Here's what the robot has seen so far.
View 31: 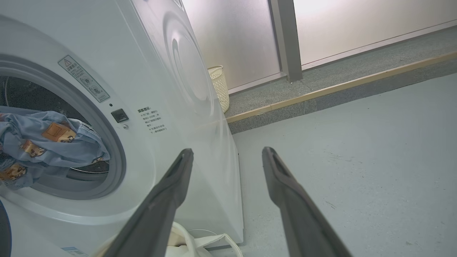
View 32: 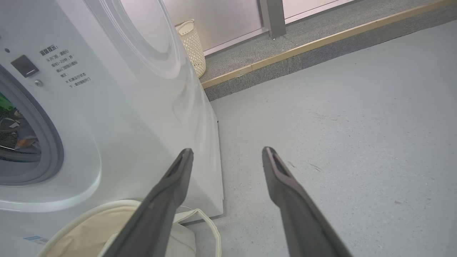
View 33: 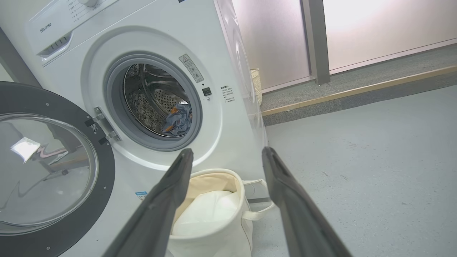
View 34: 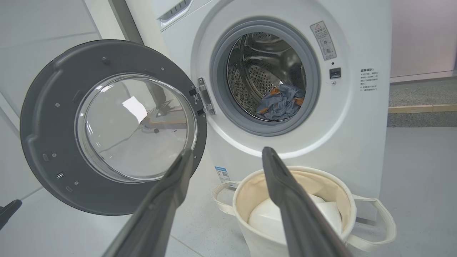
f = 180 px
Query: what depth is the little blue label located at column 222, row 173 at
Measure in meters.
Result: 0.81
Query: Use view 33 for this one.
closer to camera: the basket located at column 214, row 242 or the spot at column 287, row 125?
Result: basket located at column 214, row 242
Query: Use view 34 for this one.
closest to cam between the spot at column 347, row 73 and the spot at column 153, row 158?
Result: spot at column 347, row 73
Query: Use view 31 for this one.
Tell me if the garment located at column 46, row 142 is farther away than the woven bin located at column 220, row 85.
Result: No
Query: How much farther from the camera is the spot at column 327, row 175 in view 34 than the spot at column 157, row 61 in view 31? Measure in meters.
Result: 0.21
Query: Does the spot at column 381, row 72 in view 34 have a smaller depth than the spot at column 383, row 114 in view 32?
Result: Yes
